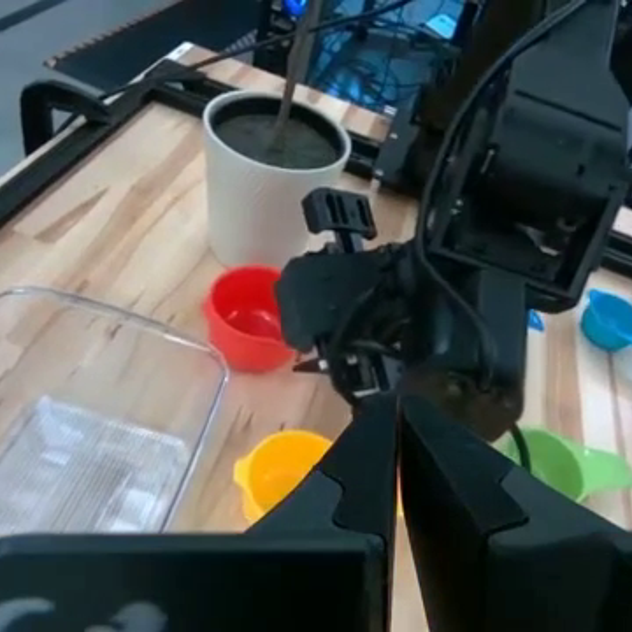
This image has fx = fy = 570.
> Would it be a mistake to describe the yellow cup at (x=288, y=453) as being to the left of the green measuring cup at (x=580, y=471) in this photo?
no
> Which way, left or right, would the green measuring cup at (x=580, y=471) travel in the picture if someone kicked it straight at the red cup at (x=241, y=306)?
left
